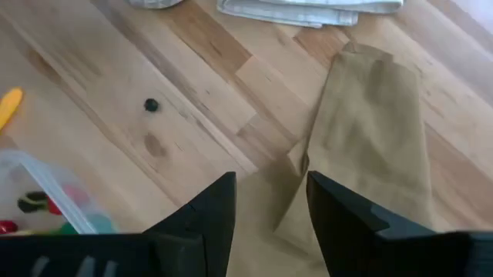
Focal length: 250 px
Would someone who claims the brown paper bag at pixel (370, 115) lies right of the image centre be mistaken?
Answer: No
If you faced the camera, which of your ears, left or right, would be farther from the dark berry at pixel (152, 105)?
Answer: Left
